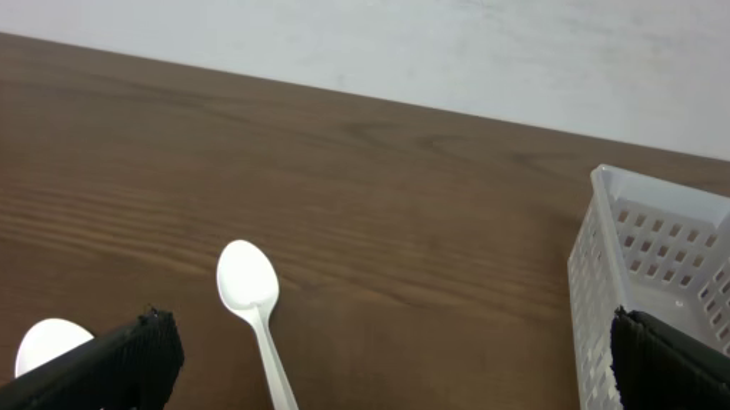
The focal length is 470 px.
Is the spoon at (246, 276) farther from the gripper's fingertips than 4 inches, taking the shortest straight path?
[A] No [B] Yes
[B]
Express, in the camera's frame, the shift needed to bring the spoon at (246, 276) to the location of the basket at (683, 256): left/right, up/down, forward/back.
[A] right by 13.0 inches, up by 0.1 inches and forward by 2.4 inches [B] left by 13.0 inches, up by 0.1 inches and forward by 2.4 inches
[A]
